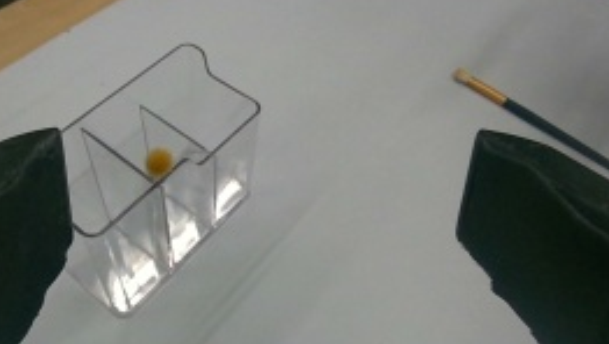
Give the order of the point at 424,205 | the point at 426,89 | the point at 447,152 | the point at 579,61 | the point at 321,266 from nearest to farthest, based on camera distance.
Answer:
the point at 321,266 < the point at 424,205 < the point at 447,152 < the point at 426,89 < the point at 579,61

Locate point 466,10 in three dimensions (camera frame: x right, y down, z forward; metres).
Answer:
(0.157, -0.160, 0.529)

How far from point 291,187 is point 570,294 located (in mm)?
291

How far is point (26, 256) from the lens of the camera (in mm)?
75

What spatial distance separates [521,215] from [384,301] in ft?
0.812

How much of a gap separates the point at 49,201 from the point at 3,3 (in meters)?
1.683

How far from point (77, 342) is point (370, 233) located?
0.660 ft

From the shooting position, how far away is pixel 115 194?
0.286 meters

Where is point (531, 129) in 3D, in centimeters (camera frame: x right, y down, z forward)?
(18.2, -3.5, 44.0)

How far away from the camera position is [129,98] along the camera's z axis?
275 millimetres

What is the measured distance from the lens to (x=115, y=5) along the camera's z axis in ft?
1.534

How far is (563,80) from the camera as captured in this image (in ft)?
1.583

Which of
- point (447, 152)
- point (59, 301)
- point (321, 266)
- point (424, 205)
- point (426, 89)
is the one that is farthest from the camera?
point (426, 89)

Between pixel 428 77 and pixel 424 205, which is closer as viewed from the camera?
pixel 424 205

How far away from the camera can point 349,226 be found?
0.357m

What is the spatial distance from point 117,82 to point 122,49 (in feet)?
0.139

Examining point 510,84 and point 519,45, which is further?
point 519,45

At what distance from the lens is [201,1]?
1.601ft

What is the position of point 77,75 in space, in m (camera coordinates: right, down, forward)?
(-0.191, -0.082, 0.405)

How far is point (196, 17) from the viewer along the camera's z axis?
0.472 m

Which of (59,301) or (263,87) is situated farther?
(263,87)

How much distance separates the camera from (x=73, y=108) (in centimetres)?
38.4

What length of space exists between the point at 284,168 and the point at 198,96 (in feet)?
0.300
